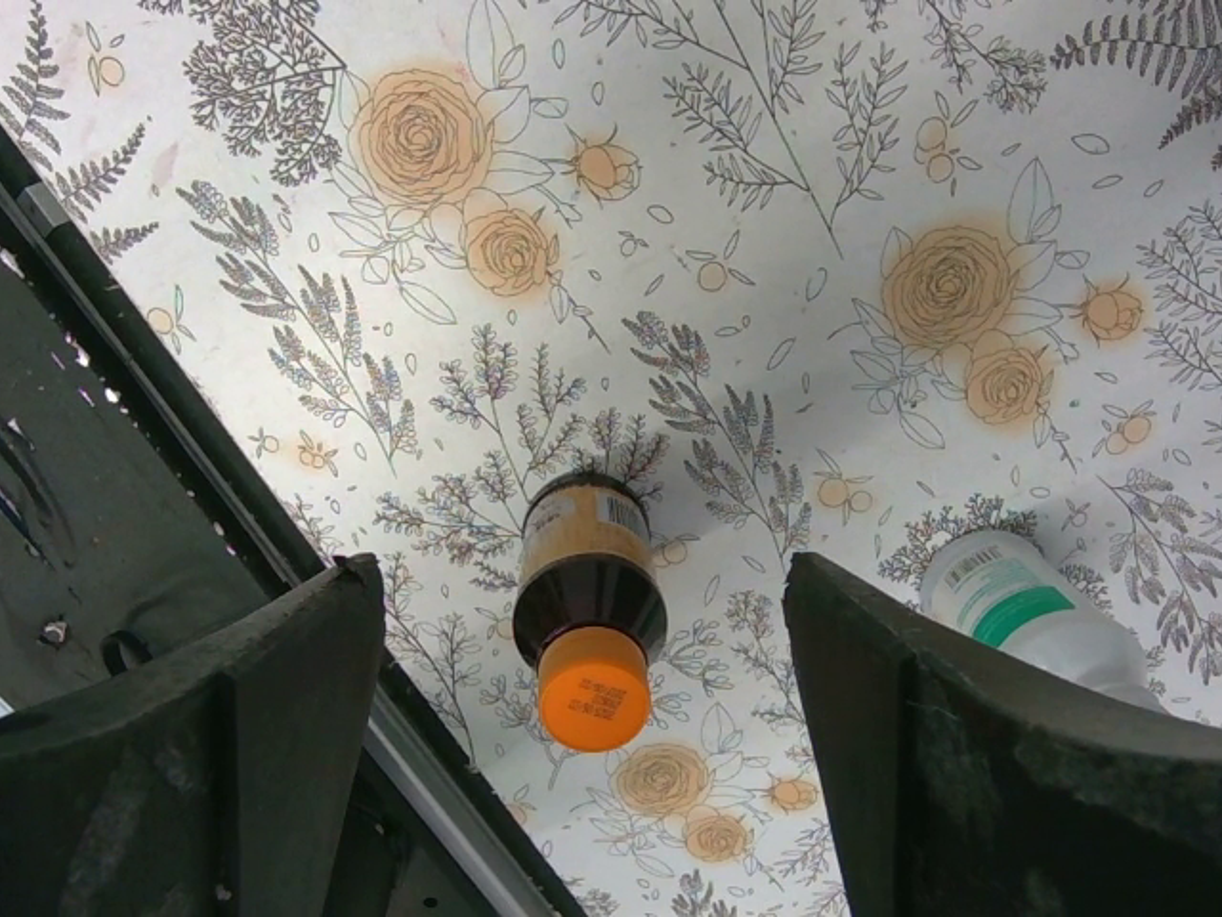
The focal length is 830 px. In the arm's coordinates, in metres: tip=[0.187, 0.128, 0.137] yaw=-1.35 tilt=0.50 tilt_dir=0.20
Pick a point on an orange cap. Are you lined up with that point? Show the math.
Orange cap: at (594, 663)
Where the gripper would land: (585, 374)
Error right in the image ≈ 0.003 m
Error up in the image ≈ -0.048 m
Image right, in the arm's axes = (cos(yaw), sin(yaw)) = (cos(-1.35), sin(-1.35)) = (0.219, -0.976)
Image up, in the arm's axes = (-sin(yaw), cos(yaw)) = (0.976, 0.219)
Move = error right × image right + error up × image up = 0.003 × (0.219, -0.976) + (-0.048) × (0.976, 0.219) = (-0.046, -0.013) m
Target = tip + move = (0.187, 0.128) + (-0.046, -0.013) = (0.141, 0.115) m
Length of the move = √((-0.046)² + (-0.013)²) = 0.048 m
Lined up (within 0.02 m)? 0.048 ≥ 0.02, so no
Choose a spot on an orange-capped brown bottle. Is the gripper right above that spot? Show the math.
Orange-capped brown bottle: at (589, 610)
Where the gripper would land: (585, 374)
Error right in the image ≈ 0.000 m
Error up in the image ≈ -0.044 m
Image right, in the arm's axes = (cos(yaw), sin(yaw)) = (cos(-1.35), sin(-1.35)) = (0.219, -0.976)
Image up, in the arm's axes = (-sin(yaw), cos(yaw)) = (0.976, 0.219)
Move = error right × image right + error up × image up = 0.000 × (0.219, -0.976) + (-0.044) × (0.976, 0.219) = (-0.043, -0.010) m
Target = tip + move = (0.187, 0.128) + (-0.043, -0.010) = (0.144, 0.118) m
Length of the move = √((-0.043)² + (-0.010)²) = 0.044 m
Lined up (within 0.02 m)? 0.044 ≥ 0.02, so no
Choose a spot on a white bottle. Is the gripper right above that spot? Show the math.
White bottle: at (993, 593)
Where the gripper would land: (585, 374)
Error right in the image ≈ 0.133 m
Error up in the image ≈ -0.067 m
Image right, in the arm's axes = (cos(yaw), sin(yaw)) = (cos(-1.35), sin(-1.35)) = (0.219, -0.976)
Image up, in the arm's axes = (-sin(yaw), cos(yaw)) = (0.976, 0.219)
Move = error right × image right + error up × image up = 0.133 × (0.219, -0.976) + (-0.067) × (0.976, 0.219) = (-0.036, -0.144) m
Target = tip + move = (0.187, 0.128) + (-0.036, -0.144) = (0.151, -0.016) m
Length of the move = √((-0.036)² + (-0.144)²) = 0.148 m
Lined up (within 0.02 m)? 0.148 ≥ 0.02, so no
